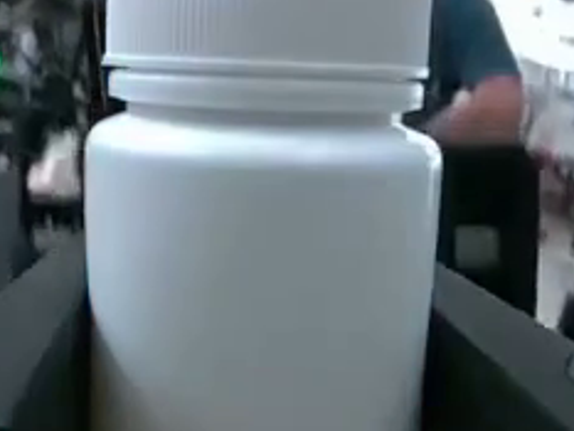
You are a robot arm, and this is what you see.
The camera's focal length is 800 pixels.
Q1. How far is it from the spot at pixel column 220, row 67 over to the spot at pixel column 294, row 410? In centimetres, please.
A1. approx 3.5 centimetres

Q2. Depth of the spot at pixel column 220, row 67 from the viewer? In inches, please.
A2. It's about 3.1 inches away.

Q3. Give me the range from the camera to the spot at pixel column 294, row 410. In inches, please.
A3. It's roughly 3.2 inches from the lens.

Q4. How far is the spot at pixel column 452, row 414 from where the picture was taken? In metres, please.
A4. Roughly 0.086 metres.

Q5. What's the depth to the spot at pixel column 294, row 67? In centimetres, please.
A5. It's about 7.8 centimetres away.

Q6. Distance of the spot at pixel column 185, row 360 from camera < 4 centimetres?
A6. no

